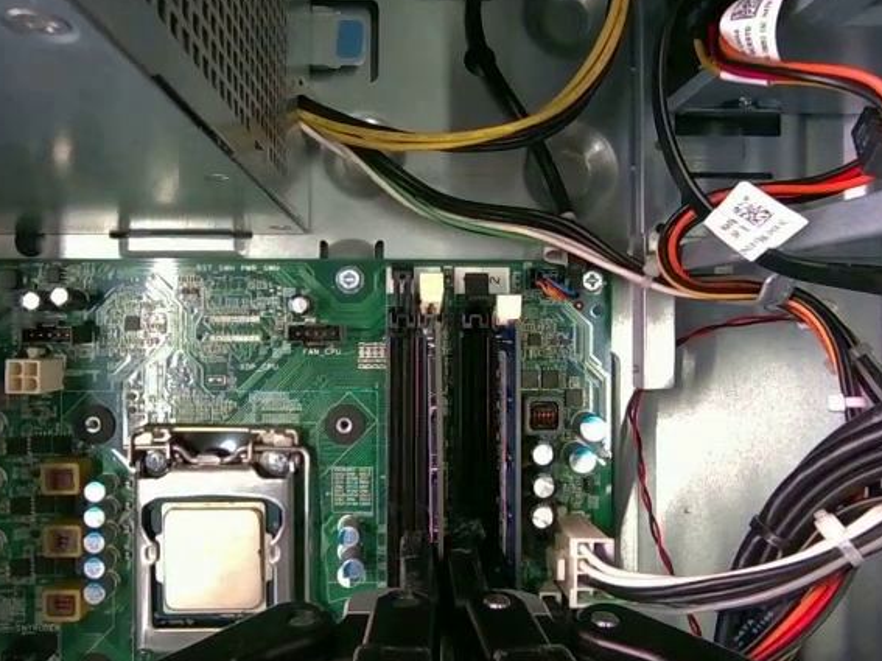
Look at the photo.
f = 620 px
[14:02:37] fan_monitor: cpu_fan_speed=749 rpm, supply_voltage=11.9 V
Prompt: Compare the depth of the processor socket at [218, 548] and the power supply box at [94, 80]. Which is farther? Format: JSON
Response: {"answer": "processor socket"}

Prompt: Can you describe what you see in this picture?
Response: I see the inside of an open desktop computer, with a green circuit board, a perforated metal box at the top left, bundles of coloured cables on the right and black gripper fingers at the bottom.

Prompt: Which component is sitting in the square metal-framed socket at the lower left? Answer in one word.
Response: Processor

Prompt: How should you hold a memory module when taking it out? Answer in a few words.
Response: By its edges, after releasing the latches.

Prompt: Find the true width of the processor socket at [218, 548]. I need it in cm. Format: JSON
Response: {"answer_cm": 3.0}

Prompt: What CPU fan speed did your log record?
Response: The log recorded a CPU fan speed of 749 rpm.

